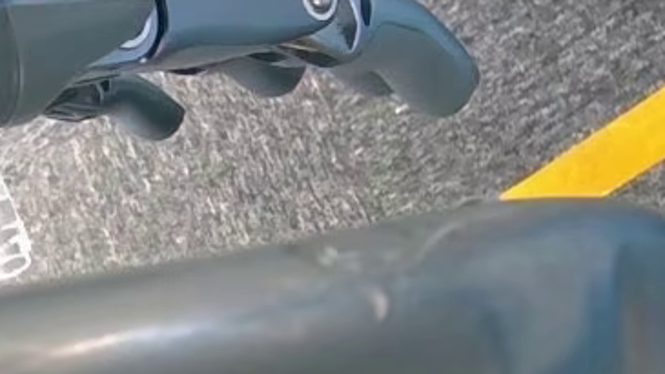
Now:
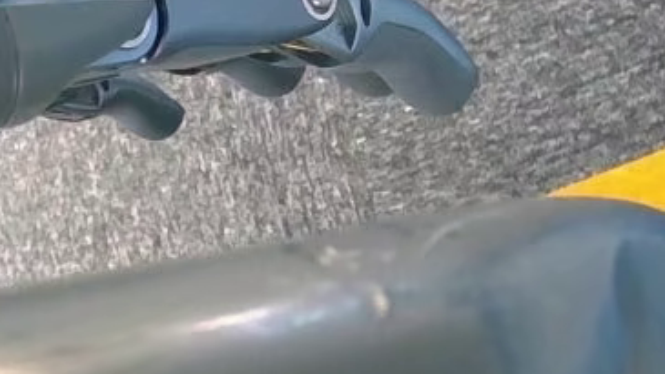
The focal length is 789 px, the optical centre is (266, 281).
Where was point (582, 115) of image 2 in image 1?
[568, 78]
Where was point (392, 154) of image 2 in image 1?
[392, 157]
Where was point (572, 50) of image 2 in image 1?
[545, 18]
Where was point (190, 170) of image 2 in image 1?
[202, 215]
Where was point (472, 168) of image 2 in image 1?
[472, 153]
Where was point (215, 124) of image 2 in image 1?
[218, 167]
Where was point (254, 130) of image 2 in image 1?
[255, 164]
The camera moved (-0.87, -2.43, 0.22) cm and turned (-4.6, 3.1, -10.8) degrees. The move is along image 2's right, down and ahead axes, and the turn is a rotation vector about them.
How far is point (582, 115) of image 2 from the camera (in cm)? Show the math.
Same point in image 1: (568, 78)
Lens distortion: small
Without the rotation = (568, 78) rotated by (4.6, -3.1, 10.8) degrees = (564, 71)
Parallax in y = 71 - 115 = -44 px
Pixels from centre = 71 - 281 = -210 px
Depth = (focal length * move down - pixels from centre * move ahead) / parallax = (789 * (-2.43) - (-210) * 0.22) / (-44) = (-1917.27 - (-46.2)) / (-44) = -1871.07 / (-44) = 42.5 cm
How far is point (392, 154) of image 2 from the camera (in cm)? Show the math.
Same point in image 1: (392, 157)
Lens distortion: small
Without the rotation = (392, 157) rotated by (4.6, -3.1, 10.8) degrees = (377, 115)
Parallax in y = 115 - 154 = -39 px
Pixels from centre = 115 - 281 = -166 px
Depth = (focal length * move down - pixels from centre * move ahead) / parallax = (789 * (-2.43) - (-166) * 0.22) / (-39) = (-1917.27 - (-36.52)) / (-39) = -1880.75 / (-39) = 48.2 cm
